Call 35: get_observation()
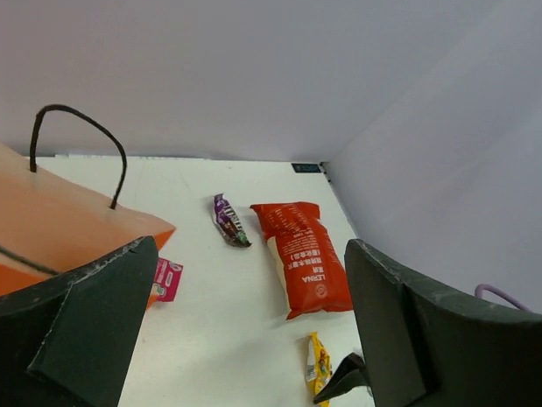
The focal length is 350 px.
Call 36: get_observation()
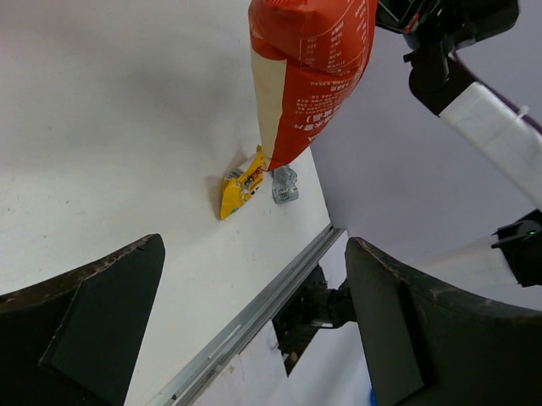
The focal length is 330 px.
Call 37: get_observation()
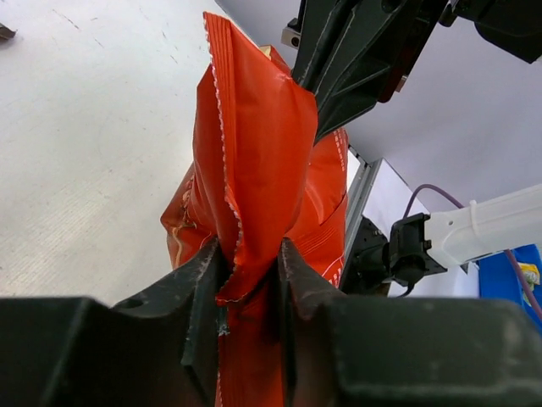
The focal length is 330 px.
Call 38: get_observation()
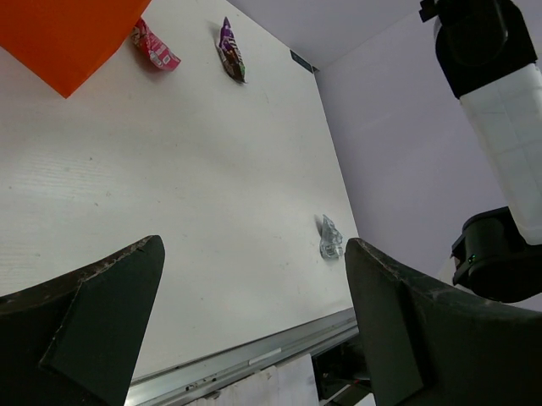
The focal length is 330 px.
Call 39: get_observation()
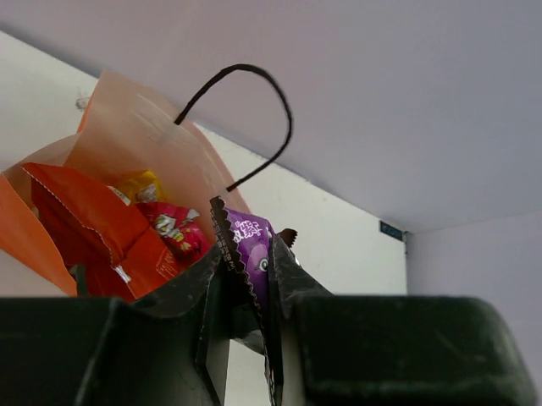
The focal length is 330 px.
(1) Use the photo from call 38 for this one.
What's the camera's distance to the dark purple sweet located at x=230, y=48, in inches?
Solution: Depth: 25.4 in.
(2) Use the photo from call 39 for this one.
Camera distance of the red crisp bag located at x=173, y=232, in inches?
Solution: The depth is 13.1 in.
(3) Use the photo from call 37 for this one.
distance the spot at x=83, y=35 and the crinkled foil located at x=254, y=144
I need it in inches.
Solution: 17.3 in or so.
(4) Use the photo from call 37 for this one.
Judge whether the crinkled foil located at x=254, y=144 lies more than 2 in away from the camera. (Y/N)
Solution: Y
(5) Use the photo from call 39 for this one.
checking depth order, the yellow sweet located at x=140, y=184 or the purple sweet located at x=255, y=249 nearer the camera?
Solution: The purple sweet is closer to the camera.
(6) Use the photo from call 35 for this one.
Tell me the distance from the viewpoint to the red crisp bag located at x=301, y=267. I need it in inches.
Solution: It's roughly 26.0 in from the lens.
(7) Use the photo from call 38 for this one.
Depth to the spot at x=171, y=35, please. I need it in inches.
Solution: The camera is 21.9 in from the spot at x=171, y=35.
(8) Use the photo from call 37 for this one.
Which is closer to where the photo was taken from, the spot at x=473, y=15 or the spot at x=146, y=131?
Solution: The spot at x=473, y=15, by the look of it.
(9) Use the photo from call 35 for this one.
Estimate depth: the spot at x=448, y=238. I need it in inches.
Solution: That's 32.2 in.
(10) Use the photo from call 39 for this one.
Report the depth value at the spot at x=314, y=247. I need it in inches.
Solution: 28.0 in, roughly.
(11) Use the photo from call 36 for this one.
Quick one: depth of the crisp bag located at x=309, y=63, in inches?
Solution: Somewhere near 10.2 in.
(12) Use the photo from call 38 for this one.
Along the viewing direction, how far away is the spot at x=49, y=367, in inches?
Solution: About 2.9 in.
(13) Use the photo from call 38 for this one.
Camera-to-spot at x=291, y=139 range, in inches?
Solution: 29.9 in from the camera.
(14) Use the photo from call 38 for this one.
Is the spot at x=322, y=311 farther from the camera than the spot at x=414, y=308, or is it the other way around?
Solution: The more distant is the spot at x=322, y=311.
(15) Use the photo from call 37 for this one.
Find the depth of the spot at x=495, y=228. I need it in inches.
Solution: Roughly 15.1 in.
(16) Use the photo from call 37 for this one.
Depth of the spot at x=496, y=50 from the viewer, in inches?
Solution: Maybe 20.8 in.
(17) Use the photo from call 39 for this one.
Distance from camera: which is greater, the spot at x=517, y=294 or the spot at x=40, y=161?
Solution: Looks like the spot at x=517, y=294.
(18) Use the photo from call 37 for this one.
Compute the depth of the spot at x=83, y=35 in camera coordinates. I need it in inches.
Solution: Approximately 16.7 in.
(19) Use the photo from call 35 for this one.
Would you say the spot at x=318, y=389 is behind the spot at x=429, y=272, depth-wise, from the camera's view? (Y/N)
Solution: N
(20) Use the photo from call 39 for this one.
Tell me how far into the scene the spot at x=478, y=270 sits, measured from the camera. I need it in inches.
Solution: 31.7 in.
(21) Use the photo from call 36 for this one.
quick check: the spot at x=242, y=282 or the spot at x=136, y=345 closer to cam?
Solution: Looks like the spot at x=136, y=345.
